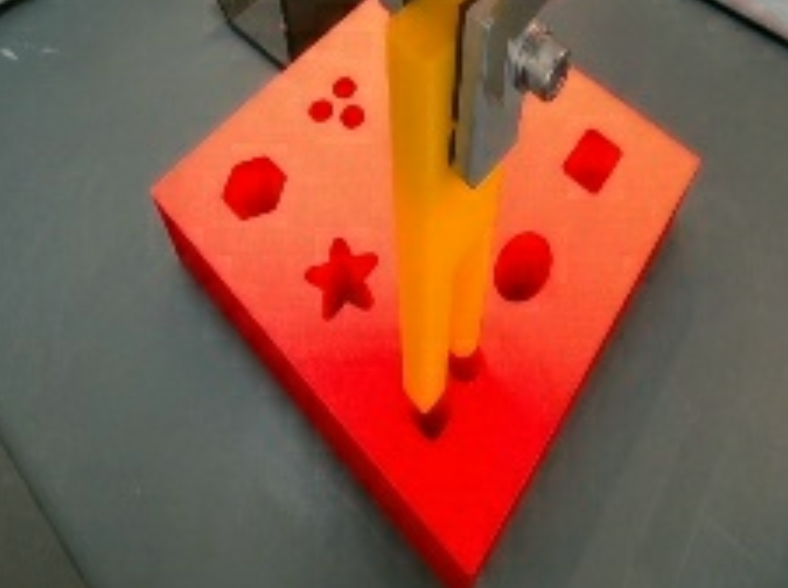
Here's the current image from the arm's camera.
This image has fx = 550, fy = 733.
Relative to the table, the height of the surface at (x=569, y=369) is 49mm.
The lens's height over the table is 290mm.
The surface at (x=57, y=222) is 0mm above the table.
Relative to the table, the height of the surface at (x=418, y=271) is 148mm.
